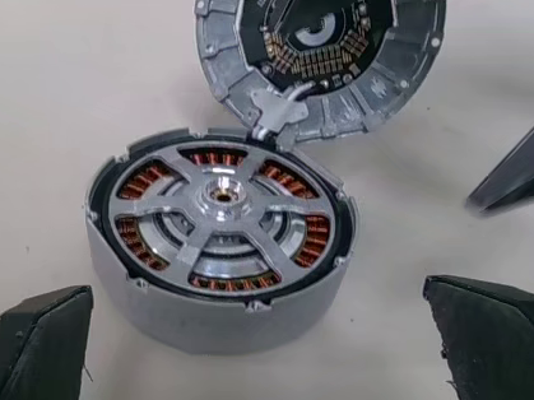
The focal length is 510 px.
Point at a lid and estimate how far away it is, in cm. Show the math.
Location: (331, 80)
Opposite edges: (198, 40), (441, 40)
Apparent size = 441 − 198 = 243 px
Physical size ≈ 8.4 cm
Distance = focal length × physical size ÷ apparent size = 510 × 8.4 ÷ 243 = 17.6 cm
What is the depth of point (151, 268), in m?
0.146
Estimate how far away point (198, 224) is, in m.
0.157
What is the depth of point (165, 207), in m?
0.159
